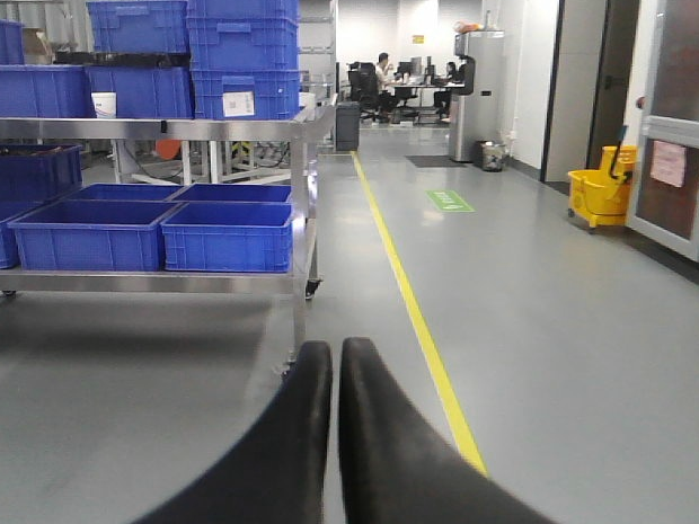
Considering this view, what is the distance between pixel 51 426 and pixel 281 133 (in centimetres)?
108.7

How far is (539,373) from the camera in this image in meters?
1.99

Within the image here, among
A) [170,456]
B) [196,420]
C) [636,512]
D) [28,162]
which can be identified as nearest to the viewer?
[636,512]

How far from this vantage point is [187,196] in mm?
2220

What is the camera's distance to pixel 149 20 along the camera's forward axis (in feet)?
5.60

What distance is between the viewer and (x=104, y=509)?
1.36m

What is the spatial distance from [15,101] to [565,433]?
74.81 inches

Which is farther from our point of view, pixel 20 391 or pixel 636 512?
pixel 20 391

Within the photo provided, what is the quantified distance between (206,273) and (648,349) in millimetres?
1664

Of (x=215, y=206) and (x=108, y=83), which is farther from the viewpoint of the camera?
(x=215, y=206)

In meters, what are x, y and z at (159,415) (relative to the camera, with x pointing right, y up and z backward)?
(-0.575, -0.464, -1.713)

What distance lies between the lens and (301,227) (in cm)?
167.2

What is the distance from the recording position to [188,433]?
1.63 metres

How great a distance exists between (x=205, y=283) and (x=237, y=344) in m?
0.47

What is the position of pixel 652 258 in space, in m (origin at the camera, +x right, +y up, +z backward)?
(1.682, 0.021, -3.155)

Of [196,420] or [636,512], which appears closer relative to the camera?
[636,512]

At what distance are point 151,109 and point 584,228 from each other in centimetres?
293.0

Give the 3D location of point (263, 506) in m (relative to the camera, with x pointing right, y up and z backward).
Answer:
(-0.009, -0.027, -0.062)

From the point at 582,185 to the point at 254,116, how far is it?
2.63 m

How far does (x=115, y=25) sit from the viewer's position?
5.588 ft

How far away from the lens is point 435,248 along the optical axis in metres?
3.27

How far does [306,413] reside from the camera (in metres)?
0.09

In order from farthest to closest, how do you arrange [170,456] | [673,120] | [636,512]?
[673,120] > [170,456] > [636,512]
